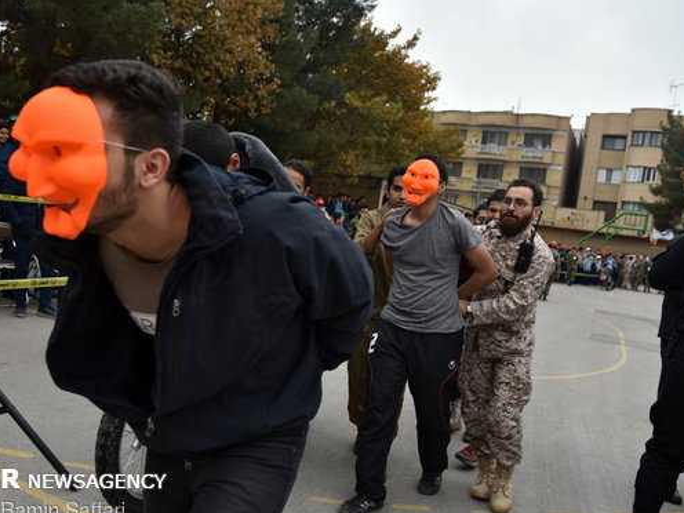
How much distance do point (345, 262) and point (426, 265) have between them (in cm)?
204

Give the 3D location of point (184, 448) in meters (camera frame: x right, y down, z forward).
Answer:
(-0.46, 0.56, 1.68)

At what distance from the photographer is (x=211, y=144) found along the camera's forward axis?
287cm

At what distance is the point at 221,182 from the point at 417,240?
223 centimetres

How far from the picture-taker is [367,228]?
15.2 feet

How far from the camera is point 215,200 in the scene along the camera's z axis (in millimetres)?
1530

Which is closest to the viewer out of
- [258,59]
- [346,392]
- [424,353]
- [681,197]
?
[424,353]

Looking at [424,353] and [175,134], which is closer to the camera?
[175,134]

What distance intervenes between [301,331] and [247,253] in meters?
0.35

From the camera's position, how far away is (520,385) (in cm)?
378

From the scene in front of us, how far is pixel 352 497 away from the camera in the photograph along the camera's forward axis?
12.3ft

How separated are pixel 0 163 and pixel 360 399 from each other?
6392mm

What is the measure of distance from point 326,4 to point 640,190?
1504 inches

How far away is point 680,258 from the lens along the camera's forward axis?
3297 mm

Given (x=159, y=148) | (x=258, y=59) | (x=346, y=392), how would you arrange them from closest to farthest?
(x=159, y=148) < (x=346, y=392) < (x=258, y=59)

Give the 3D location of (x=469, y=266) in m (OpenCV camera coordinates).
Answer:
(0.91, 0.07, 4.14)

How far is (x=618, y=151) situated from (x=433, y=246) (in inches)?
2118

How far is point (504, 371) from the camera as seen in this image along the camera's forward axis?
382 cm

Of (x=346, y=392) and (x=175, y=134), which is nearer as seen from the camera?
(x=175, y=134)

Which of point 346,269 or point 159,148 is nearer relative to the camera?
point 159,148

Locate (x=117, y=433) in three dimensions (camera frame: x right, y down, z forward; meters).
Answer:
(-1.18, 0.94, 3.03)

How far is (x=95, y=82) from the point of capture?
54.3 inches

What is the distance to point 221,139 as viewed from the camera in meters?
2.89
